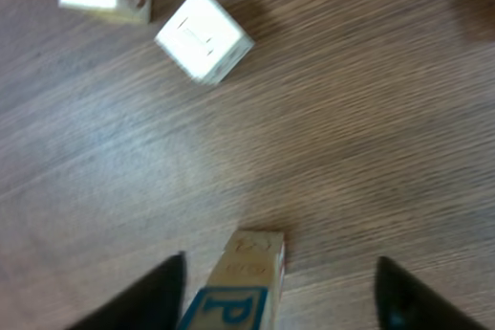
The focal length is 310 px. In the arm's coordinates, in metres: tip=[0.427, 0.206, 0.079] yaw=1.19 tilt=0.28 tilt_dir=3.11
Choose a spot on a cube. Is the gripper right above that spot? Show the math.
Cube: pixel (204, 41)
Where the gripper would land: (295, 192)
Gap right in the image ≈ -0.041 m
Gap up in the image ≈ 0.078 m
Image right, in the arm's axes = (cos(yaw), sin(yaw)) = (cos(1.19), sin(1.19)) = (0.372, 0.928)
Image up, in the arm's axes = (-sin(yaw), cos(yaw)) = (-0.928, 0.372)
Move = gap right × image right + gap up × image up = -0.041 × (0.372, 0.928) + 0.078 × (-0.928, 0.372) = (-0.088, -0.009) m
Target = tip + move = (0.427, 0.206) + (-0.088, -0.009) = (0.339, 0.197) m
Length of the move = √((-0.088)² + (-0.009)²) = 0.088 m
Lined up (within 0.02 m)? 0.088 ≥ 0.02, so no
